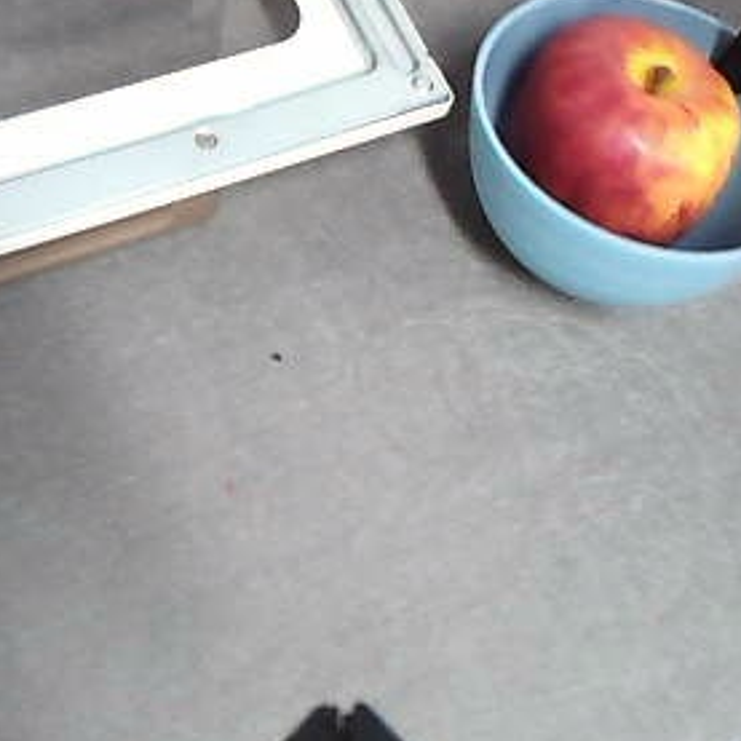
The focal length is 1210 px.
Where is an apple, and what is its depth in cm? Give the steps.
Position in the image: (621, 94)
Endpoints: (528, 64), (723, 181)
Span in the image = sqrt((723 - 528)^2 + (181 - 64)^2) = 227 px
Real span: about 7.6 cm
Depth = focal length * real span / span in the image = 1210 * 7.6 / 227 = 40.5 cm
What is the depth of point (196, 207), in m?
0.421
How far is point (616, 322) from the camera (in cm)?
44.0
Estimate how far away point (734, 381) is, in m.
0.443
